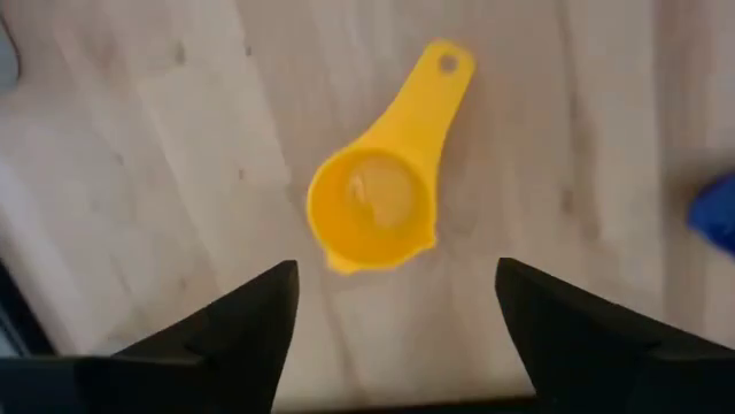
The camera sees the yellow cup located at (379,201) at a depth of 25.3 centimetres.
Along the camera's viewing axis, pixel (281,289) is 8.3 centimetres out.
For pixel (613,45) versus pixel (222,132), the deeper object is pixel (222,132).
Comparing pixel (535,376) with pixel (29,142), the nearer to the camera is pixel (535,376).
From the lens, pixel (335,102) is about 24.5 centimetres away.
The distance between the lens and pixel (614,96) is 21.7 centimetres.
